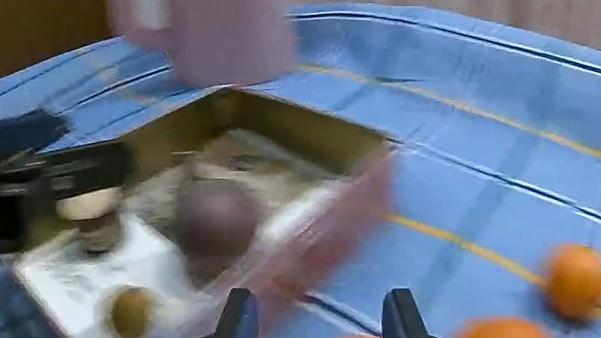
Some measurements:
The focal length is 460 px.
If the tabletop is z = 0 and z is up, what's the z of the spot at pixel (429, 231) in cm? 0.0
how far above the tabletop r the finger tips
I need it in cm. 6.5
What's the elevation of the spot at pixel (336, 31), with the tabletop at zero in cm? 2.7
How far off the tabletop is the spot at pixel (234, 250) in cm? 2.3
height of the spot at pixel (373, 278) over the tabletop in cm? 0.0
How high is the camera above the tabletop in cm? 16.9
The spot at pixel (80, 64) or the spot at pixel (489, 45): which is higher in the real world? spot at pixel (489, 45)
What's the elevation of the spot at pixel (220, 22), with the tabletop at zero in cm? 6.1
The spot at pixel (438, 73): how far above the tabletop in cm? 1.8
